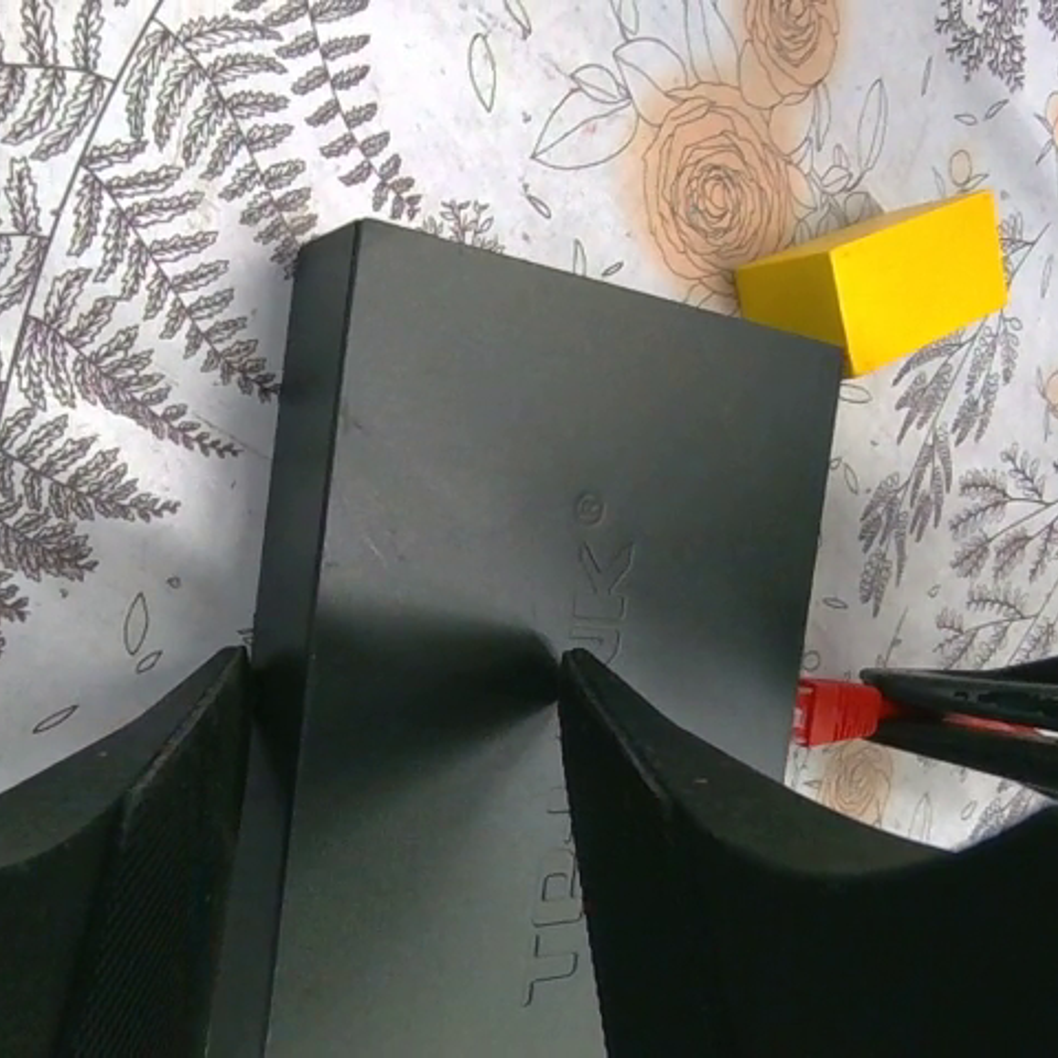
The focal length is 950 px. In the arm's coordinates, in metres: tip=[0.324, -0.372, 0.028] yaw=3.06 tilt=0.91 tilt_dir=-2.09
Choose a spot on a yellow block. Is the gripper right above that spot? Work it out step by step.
Yellow block: pixel (884, 285)
Spot straight below the gripper: (411, 658)
Gap right in the picture ~ 0.094 m
Gap up in the picture ~ 0.065 m
Picture right, in the arm's axes = (cos(yaw), sin(yaw)) = (cos(3.06), sin(3.06)) = (-0.997, 0.082)
Picture up, in the arm's axes = (-sin(yaw), cos(yaw)) = (-0.082, -0.997)
Move = gap right * picture right + gap up * picture up = 0.094 * (-0.997, 0.082) + 0.065 * (-0.082, -0.997) = (-0.099, -0.057) m
Target = tip + move = (0.324, -0.372) + (-0.099, -0.057) = (0.225, -0.429) m
Length of the move = sqrt((-0.099)**2 + (-0.057)**2) = 0.114 m
Lined up (within 0.02 m)? 0.114 >= 0.02, so no
